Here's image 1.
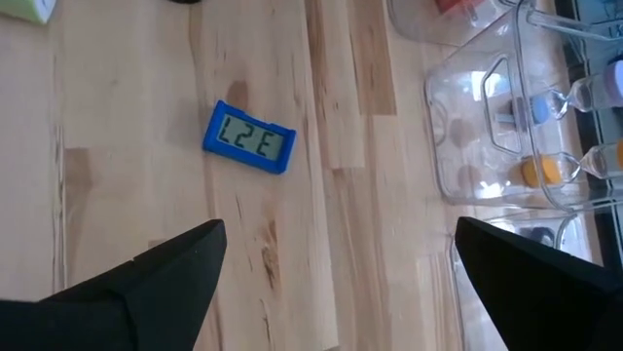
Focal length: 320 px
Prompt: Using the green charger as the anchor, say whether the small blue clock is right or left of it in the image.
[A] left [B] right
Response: [B]

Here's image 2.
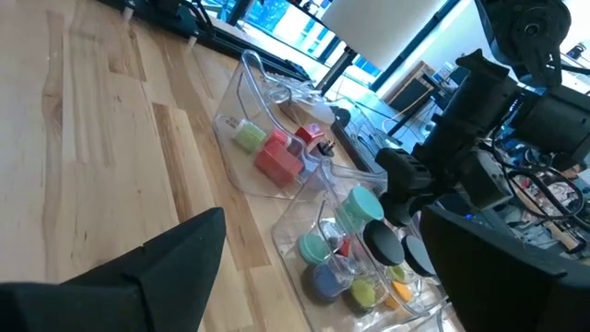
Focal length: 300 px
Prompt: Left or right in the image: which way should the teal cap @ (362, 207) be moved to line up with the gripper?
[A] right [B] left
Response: [B]

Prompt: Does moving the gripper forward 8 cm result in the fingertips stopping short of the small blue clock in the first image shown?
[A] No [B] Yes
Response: [B]

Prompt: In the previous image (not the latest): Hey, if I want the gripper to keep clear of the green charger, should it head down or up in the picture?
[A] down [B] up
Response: [A]

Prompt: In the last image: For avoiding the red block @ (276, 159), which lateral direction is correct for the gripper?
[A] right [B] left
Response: [A]

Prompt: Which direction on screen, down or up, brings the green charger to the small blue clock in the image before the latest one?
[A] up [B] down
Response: [B]

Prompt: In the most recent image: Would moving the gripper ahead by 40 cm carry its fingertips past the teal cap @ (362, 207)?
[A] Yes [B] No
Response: [A]

